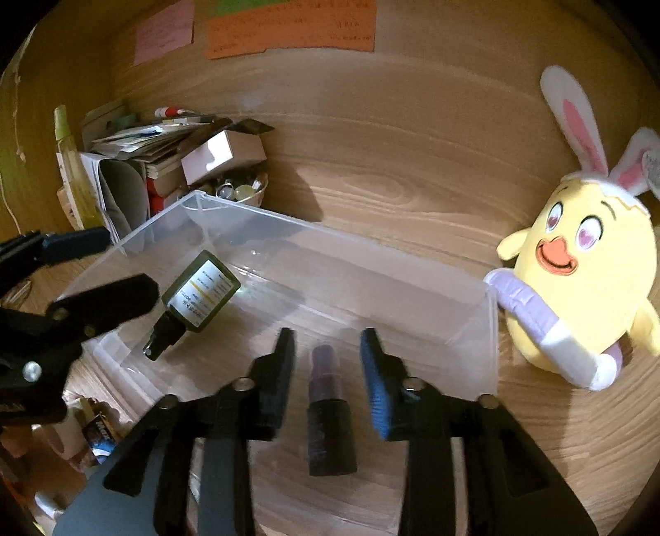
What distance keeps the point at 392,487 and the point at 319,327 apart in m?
0.13

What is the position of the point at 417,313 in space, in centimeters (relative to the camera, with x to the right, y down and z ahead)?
(7.0, 3.0, 18.4)

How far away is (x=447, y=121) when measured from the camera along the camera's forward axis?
19.3cm

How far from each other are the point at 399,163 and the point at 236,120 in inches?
7.96

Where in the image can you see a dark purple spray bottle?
(330, 412)

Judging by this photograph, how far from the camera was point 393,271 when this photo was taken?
16.8cm

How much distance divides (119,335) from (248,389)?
0.16 metres

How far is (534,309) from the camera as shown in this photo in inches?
5.08

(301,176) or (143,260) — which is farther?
(301,176)

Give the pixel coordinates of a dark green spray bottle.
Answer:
(202, 292)

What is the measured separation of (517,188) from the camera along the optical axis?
0.20 metres

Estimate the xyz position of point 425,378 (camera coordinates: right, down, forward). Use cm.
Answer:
(7.6, 7.9, 17.0)

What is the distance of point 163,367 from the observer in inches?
6.33

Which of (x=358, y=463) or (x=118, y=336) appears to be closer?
(x=358, y=463)

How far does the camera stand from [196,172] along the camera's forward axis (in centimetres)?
23.5

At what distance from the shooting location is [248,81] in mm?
225

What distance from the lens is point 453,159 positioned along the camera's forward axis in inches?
8.49

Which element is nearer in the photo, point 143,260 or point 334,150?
point 143,260

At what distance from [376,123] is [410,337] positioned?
0.21m

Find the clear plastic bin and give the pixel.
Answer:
[338, 235]
